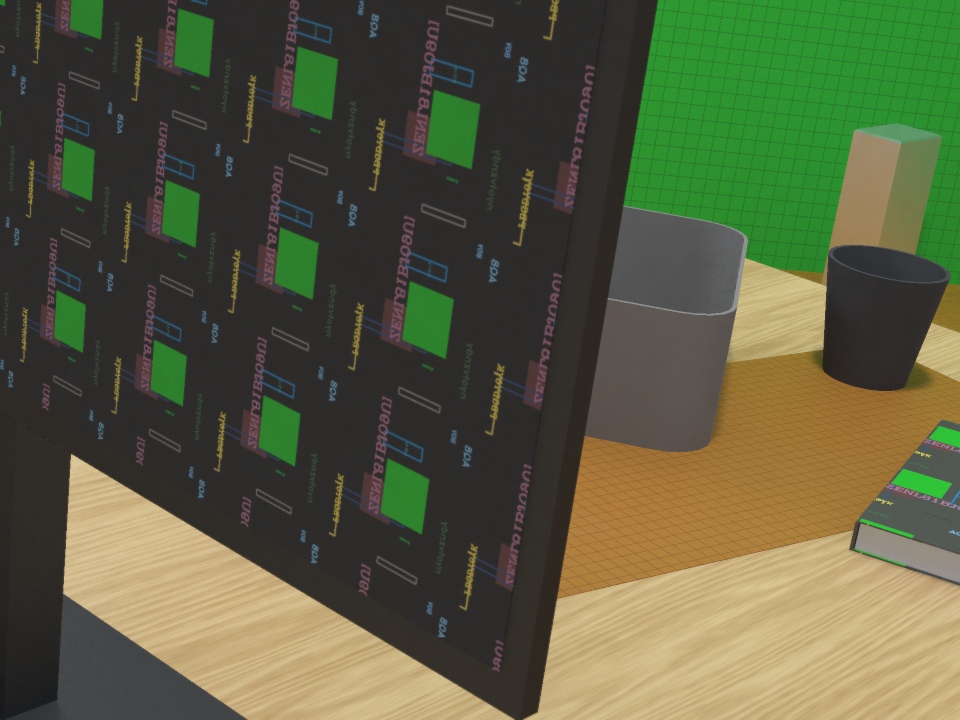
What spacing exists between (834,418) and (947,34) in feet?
8.707

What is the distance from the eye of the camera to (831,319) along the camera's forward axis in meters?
1.204

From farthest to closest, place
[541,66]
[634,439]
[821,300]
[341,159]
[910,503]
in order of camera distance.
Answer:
[821,300] → [634,439] → [910,503] → [341,159] → [541,66]

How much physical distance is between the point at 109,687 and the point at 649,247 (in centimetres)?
64.5

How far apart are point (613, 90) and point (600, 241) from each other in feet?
0.122

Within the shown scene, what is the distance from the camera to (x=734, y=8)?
349.1 centimetres

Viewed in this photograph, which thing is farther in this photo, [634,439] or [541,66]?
[634,439]

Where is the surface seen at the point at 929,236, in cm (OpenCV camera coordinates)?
(98.9, -27.2, 374.1)

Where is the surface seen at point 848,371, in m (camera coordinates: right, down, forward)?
(0.261, 0.008, 1.202)

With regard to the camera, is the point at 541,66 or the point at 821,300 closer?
the point at 541,66

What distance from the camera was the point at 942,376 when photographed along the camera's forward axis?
4.106 feet

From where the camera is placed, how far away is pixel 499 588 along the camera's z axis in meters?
0.459

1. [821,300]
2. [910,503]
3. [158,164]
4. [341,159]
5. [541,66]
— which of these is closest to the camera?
[541,66]

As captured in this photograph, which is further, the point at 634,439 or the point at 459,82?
the point at 634,439

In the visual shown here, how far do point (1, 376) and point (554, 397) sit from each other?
25.5cm

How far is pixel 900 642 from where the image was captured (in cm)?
85.0

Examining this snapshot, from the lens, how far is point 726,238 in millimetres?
1220

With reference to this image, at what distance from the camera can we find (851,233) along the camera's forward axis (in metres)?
3.404

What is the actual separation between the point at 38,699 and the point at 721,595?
1.175 ft

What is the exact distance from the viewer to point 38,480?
64.0 cm

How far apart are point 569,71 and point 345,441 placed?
5.34 inches

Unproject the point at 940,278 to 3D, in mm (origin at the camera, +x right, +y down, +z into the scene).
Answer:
(327, -58, 1207)

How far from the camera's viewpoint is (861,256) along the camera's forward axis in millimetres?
1238
